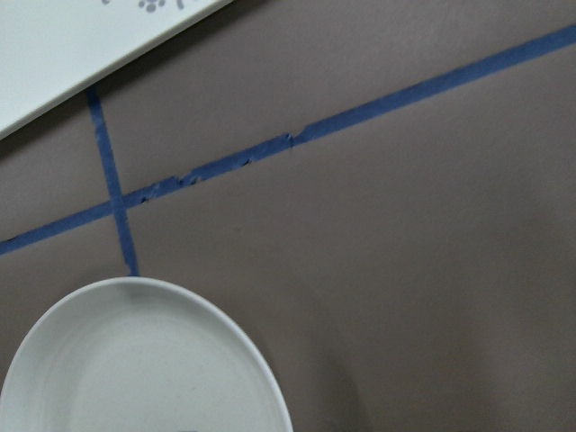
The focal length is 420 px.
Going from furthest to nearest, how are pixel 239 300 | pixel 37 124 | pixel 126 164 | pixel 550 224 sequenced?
1. pixel 37 124
2. pixel 126 164
3. pixel 239 300
4. pixel 550 224

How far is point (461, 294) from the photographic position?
22.8 centimetres

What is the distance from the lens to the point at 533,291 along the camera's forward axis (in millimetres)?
219

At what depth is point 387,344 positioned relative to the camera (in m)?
0.237

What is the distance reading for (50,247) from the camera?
29.9cm

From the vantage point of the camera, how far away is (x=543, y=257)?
21.9 cm

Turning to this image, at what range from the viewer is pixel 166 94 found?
282 mm

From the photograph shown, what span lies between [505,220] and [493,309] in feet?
0.157

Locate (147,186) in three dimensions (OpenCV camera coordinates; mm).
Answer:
(-96, -19, 282)

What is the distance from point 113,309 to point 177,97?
0.146 m

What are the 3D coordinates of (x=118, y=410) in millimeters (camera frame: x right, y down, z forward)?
(-112, 129, 274)

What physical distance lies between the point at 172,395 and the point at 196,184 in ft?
0.446

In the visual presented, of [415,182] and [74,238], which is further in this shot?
[74,238]

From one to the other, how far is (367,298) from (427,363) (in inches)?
1.85

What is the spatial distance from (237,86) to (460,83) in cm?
13.5

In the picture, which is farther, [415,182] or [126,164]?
[126,164]

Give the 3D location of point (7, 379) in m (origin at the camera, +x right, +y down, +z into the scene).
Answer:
(-0.183, 0.107, 0.269)

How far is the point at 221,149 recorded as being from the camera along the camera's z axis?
27.0 centimetres

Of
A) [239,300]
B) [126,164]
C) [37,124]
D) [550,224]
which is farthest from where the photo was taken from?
[37,124]

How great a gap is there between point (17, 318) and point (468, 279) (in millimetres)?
308

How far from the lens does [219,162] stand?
26.9 cm

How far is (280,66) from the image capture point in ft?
0.863

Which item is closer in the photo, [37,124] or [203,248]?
[203,248]
